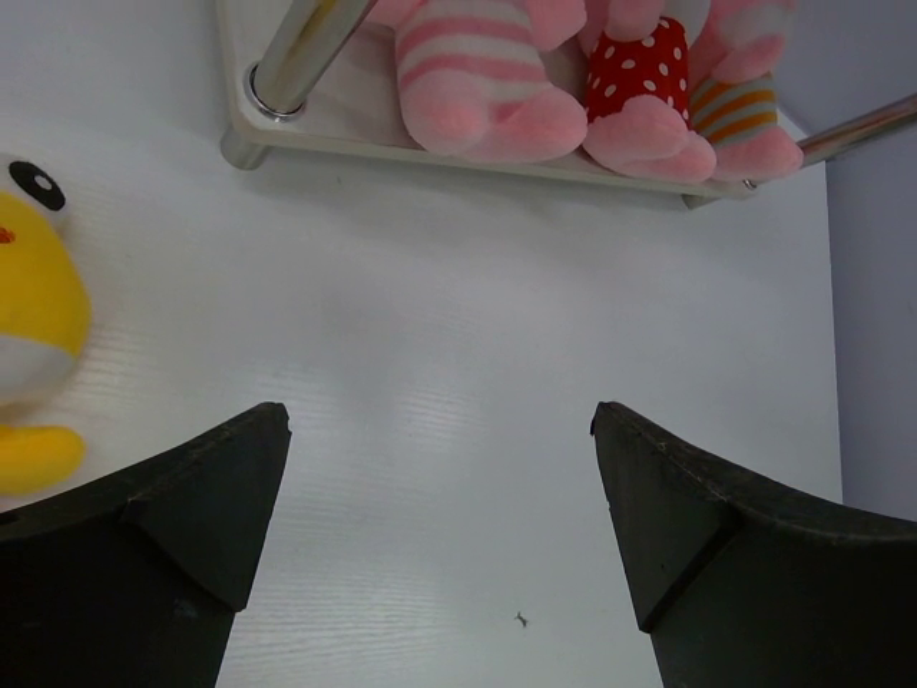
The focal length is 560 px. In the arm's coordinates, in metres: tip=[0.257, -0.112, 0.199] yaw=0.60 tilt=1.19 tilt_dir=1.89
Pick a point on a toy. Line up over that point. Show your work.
Toy: pixel (46, 308)
Where the gripper would land: (249, 445)
Offset right in the picture ≈ -0.095 m
Offset up in the picture ≈ 0.046 m
Picture right, in the arm's axes = (cos(yaw), sin(yaw)) = (cos(0.60), sin(0.60)) = (0.825, 0.565)
Picture up, in the arm's axes = (-sin(yaw), cos(yaw)) = (-0.565, 0.825)
Move = offset right × picture right + offset up × picture up = -0.095 × (0.825, 0.565) + 0.046 × (-0.565, 0.825) = (-0.104, -0.016) m
New position = tip + move = (0.257, -0.112) + (-0.104, -0.016) = (0.153, -0.128) m
Distance to move = √((-0.104)² + (-0.016)²) = 0.105 m
Lined up to begin with (within 0.02 m)? 0.105 ≥ 0.02, so no
